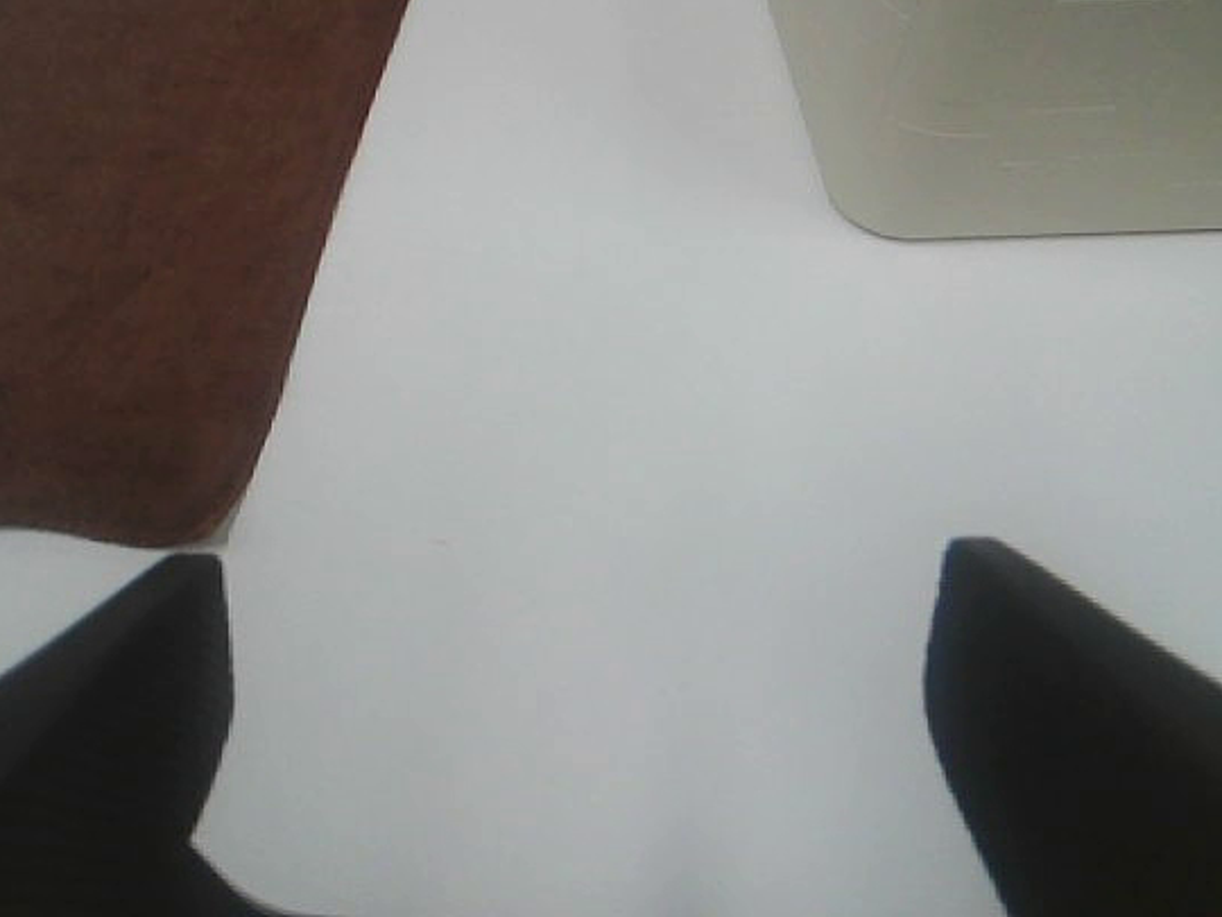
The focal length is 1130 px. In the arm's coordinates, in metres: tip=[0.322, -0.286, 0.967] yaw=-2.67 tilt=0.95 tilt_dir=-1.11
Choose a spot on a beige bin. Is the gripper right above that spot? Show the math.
Beige bin: pixel (1037, 32)
Going straight down, the gripper lands at: (530, 914)
Gap right in the picture: about 0.160 m
Gap up in the picture: about 0.251 m
Picture right, in the arm's axes = (cos(yaw), sin(yaw)) = (cos(-2.67), sin(-2.67)) = (-0.891, -0.454)
Picture up, in the arm's axes = (-sin(yaw), cos(yaw)) = (0.454, -0.891)
Move = gap right * picture right + gap up * picture up = 0.160 * (-0.891, -0.454) + 0.251 * (0.454, -0.891) = (-0.029, -0.296) m
Target = tip + move = (0.322, -0.286) + (-0.029, -0.296) = (0.293, -0.582) m
Distance to move = sqrt((-0.029)^2 + (-0.296)^2) = 0.297 m
Lined up (within 0.02 m)? 0.297 >= 0.02, so no
